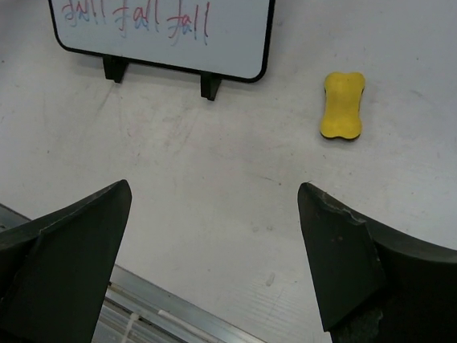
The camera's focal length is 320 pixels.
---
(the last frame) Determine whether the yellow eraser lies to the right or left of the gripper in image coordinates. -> right
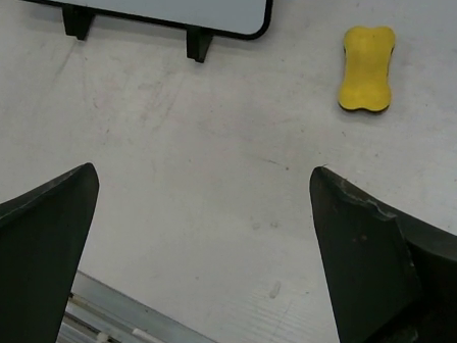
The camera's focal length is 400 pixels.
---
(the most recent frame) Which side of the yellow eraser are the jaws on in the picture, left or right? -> left
